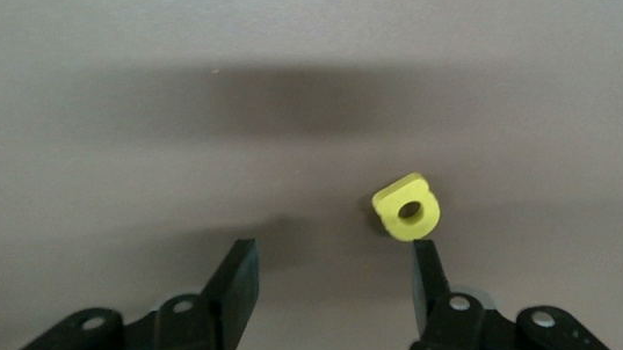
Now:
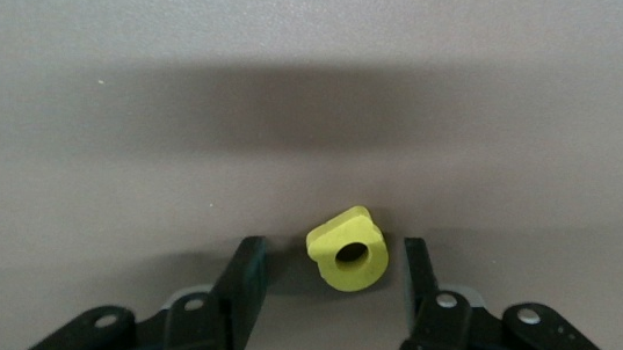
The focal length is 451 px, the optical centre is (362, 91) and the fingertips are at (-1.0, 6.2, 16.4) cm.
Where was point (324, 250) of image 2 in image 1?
[388, 208]
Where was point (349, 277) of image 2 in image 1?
[409, 229]
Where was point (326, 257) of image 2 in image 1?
[390, 213]
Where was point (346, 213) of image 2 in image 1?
[406, 178]
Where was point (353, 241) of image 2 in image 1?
[412, 200]
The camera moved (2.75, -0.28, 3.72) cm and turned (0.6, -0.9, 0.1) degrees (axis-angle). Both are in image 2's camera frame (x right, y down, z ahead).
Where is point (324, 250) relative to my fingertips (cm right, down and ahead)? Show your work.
In image 1: (388, 208)
Lens distortion: small
Corrected for the turn = (388, 208) rotated by (-0.6, 0.9, -0.1) degrees = (395, 213)
Disparity in x = 395 − 324 = 71 px
Pixels from centre = 395 − 362 = 33 px
Depth = (focal length × move right − pixels from centre × move ahead) ÷ disparity = (451 × 2.75 − 33 × 3.72) ÷ 71 = (1240.25 − 122.76) ÷ 71 = 1117.49 ÷ 71 = 15.7 cm
Right of the camera = (x − centre x) × depth ÷ focal length = (324 − 362) × 15.7 ÷ 451 = -1.3 cm
Down from the camera = (y − centre y) × depth ÷ focal length = (250 − 91) × 15.7 ÷ 451 = 5.5 cm
Offset = (right, down, depth) − fingertips = (-1.3, 5.5, 15.7) − (-1.0, 6.2, 16.4) = (-0.3, -0.7, -0.7) cm
If I closed now, would that point be between the fingertips? yes
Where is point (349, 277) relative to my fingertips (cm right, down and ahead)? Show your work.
In image 1: (409, 229)
Lens distortion: small
Corrected for the turn = (409, 229) rotated by (-0.6, 0.9, -0.1) degrees = (417, 234)
Disparity in x = 417 − 349 = 68 px
Pixels from centre = 417 − 362 = 55 px
Depth = (focal length × move right − pixels from centre × move ahead) ÷ disparity = (451 × 2.75 − 55 × 3.72) ÷ 68 = (1240.25 − 204.6) ÷ 68 = 1035.65 ÷ 68 = 15.2 cm
Right of the camera = (x − centre x) × depth ÷ focal length = (349 − 362) × 15.2 ÷ 451 = -0.4 cm
Down from the camera = (y − centre y) × depth ÷ focal length = (277 − 91) × 15.2 ÷ 451 = 6.3 cm
Offset = (right, down, depth) − fingertips = (-0.4, 6.3, 15.2) − (-1.0, 6.2, 16.4) = (0.6, 0.1, -1.2) cm
If I closed now, would that point be between the fingertips? yes
